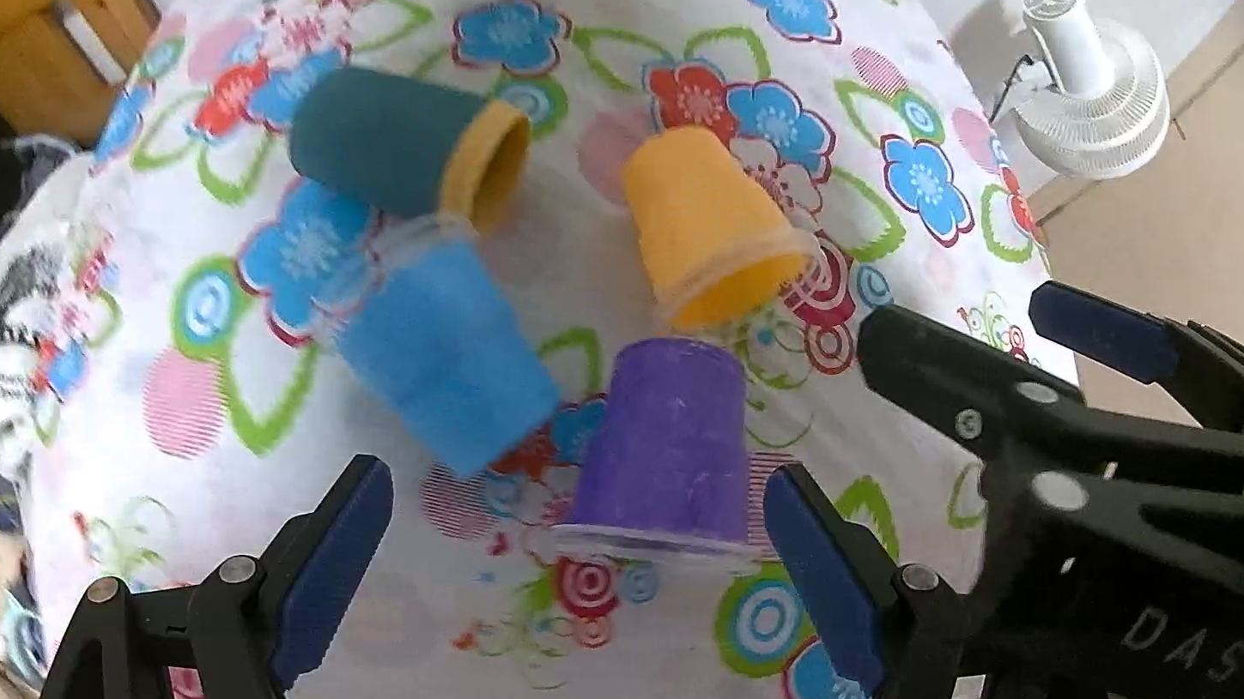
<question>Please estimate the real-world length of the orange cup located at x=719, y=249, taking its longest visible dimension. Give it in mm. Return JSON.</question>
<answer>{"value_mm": 88}</answer>
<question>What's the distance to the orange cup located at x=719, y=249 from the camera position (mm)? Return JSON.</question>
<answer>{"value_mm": 177}</answer>
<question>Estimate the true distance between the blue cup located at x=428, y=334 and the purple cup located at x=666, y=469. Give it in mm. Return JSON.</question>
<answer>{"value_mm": 87}</answer>
